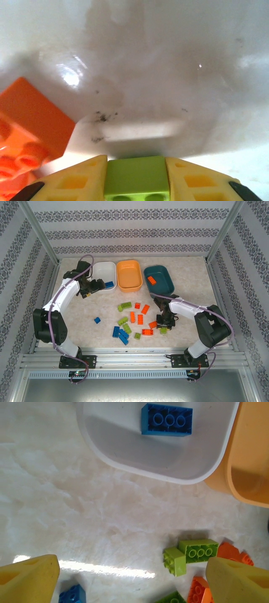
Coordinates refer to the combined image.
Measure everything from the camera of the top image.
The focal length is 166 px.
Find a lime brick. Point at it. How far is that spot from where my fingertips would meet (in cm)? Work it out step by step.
Where the fingertips would meet: pixel (135, 164), depth ≈ 9.3 cm
Lime brick: pixel (135, 173), depth ≈ 7.9 cm
Ahead = object depth - fingertip depth = 7.9 - 9.3 = -1.4 cm
Right of the fingertips ≈ 0.0 cm
Down from the fingertips ≈ -0.1 cm
Total distance = √(ahead² + right² + down²) = √((-1.4)² + 0.0² + (-0.1)²) = 1.4 cm
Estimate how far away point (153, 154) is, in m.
0.096
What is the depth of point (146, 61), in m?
0.061
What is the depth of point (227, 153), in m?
0.094
